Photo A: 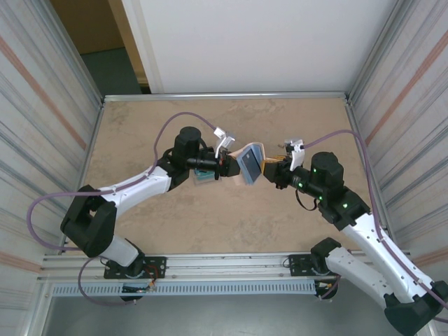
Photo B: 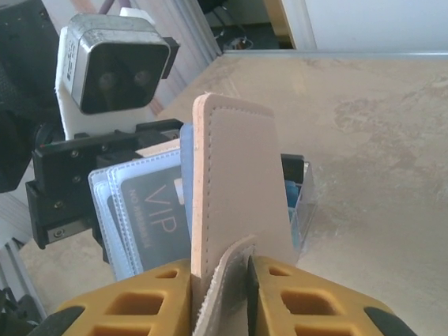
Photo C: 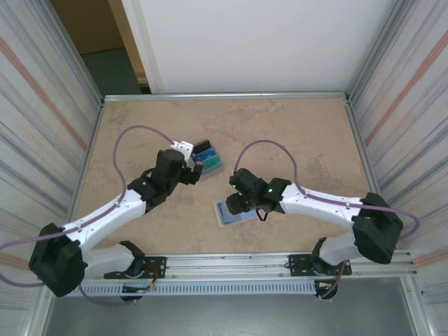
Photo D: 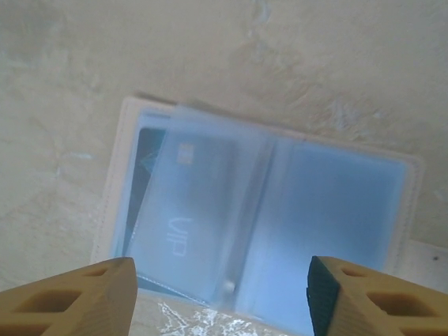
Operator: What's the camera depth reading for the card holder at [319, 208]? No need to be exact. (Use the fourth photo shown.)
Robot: 16 cm
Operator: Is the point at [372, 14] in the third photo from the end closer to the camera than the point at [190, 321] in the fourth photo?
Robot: no
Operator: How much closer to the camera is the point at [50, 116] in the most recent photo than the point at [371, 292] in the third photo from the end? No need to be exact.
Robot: 14 cm
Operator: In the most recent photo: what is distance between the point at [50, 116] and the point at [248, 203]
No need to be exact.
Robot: 13 cm
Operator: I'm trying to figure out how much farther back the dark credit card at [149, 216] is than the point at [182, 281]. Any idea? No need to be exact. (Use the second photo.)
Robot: 4 cm
